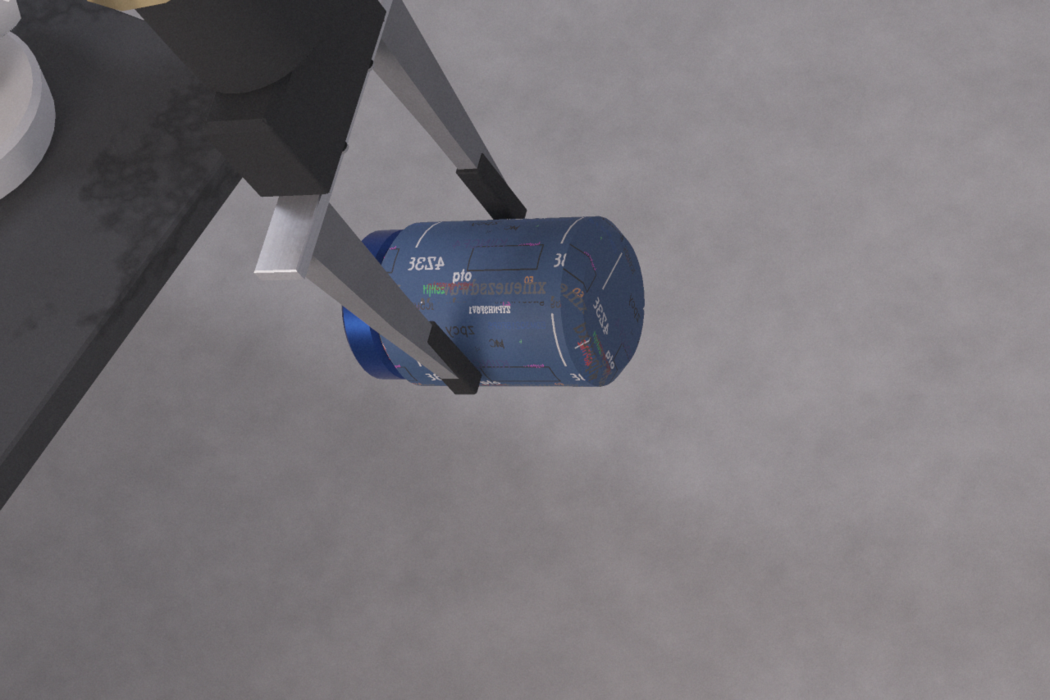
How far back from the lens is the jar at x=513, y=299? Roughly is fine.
Roughly 90 centimeters.
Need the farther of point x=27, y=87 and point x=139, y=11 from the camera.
Point x=27, y=87.
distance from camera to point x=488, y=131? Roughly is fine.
Roughly 223 centimeters.
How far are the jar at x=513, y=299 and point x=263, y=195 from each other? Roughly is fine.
Roughly 12 centimeters.
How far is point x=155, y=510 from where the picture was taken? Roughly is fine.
Roughly 205 centimeters.
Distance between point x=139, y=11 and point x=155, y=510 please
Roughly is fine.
Roughly 132 centimeters.
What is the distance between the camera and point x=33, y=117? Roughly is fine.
Roughly 135 centimeters.
